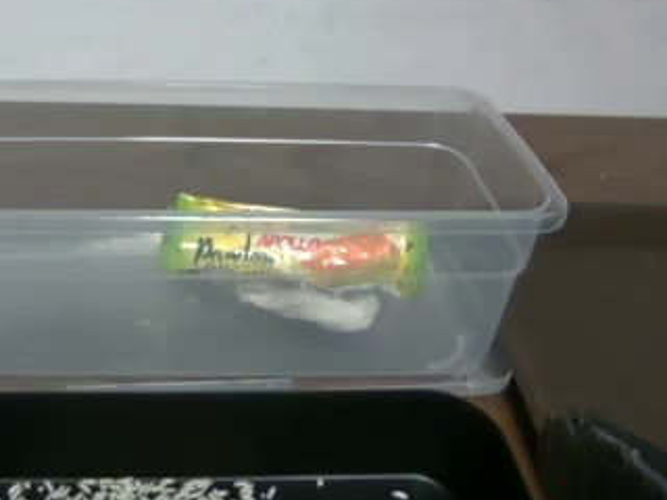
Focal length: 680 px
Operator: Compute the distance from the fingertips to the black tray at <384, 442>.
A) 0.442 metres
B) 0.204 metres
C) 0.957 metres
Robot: B) 0.204 metres
